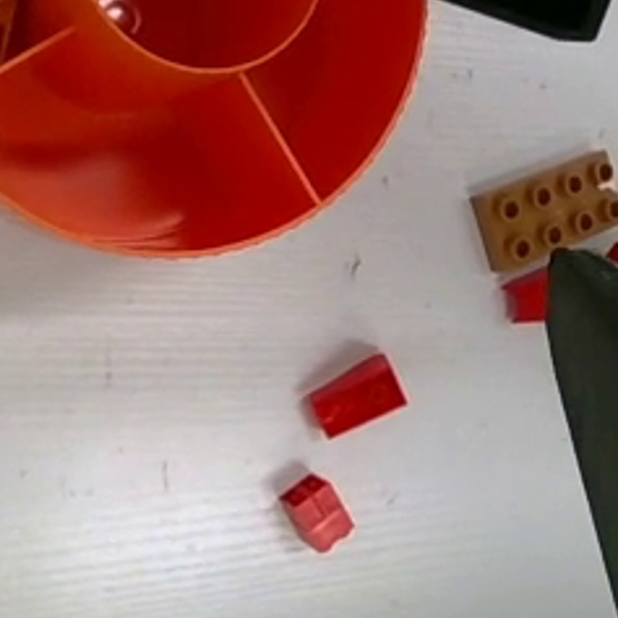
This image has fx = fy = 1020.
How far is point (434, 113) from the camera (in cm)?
39.8
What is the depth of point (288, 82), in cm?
35.0
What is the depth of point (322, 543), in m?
0.356
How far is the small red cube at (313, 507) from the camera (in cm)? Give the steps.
True size ≈ 2.3 cm
Edges: (298, 485), (336, 541)
Apparent size = √((336 - 298)² + (541 - 485)²) = 68 px
Depth = focal length · true size / apparent size = 1020 · 2.3 / 68 = 34.5 cm
